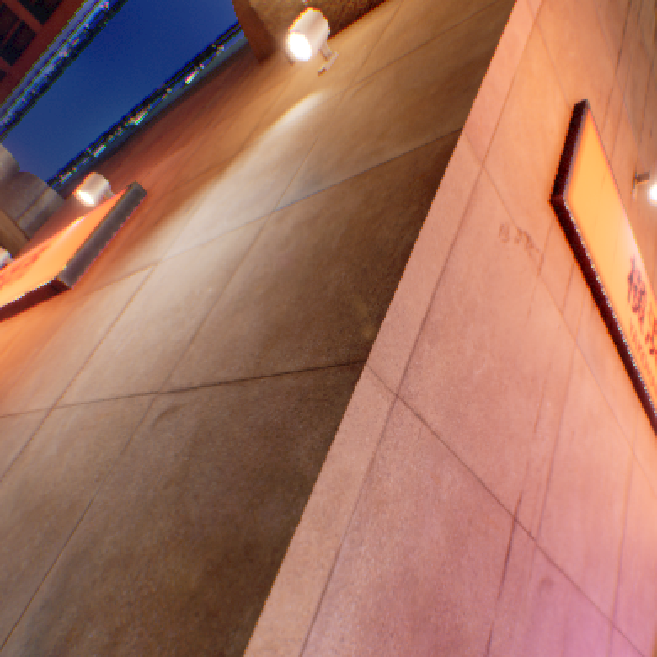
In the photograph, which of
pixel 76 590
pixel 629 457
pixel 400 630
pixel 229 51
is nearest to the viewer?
pixel 400 630

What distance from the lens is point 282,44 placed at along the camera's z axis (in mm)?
6820

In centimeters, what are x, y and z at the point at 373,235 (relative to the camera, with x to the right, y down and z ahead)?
(23, -43, 269)

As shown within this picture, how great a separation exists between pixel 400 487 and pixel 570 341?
213 centimetres

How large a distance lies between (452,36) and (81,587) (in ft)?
13.0

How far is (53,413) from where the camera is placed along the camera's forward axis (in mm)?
4052

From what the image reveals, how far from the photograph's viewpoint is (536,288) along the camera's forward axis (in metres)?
3.26

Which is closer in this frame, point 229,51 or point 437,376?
point 437,376

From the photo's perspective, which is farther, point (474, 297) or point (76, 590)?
point (474, 297)

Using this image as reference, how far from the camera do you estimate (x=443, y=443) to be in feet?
7.58

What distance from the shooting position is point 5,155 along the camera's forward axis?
1549 centimetres

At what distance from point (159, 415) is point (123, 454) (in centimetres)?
26

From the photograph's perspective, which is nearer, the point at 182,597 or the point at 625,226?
the point at 182,597

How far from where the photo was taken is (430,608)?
81.2 inches

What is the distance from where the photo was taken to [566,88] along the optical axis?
4.10m

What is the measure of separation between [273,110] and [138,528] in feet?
15.9

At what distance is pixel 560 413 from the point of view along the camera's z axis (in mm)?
3297

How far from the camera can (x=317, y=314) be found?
8.27 feet

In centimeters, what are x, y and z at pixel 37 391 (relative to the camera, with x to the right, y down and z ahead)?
(-236, 56, 470)

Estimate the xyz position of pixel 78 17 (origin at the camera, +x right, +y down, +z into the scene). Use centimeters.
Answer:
(-478, -592, 1221)

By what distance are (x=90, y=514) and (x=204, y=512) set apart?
3.02ft

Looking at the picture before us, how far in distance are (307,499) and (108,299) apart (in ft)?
13.3

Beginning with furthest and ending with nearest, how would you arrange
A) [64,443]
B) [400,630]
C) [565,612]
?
[64,443] > [565,612] > [400,630]
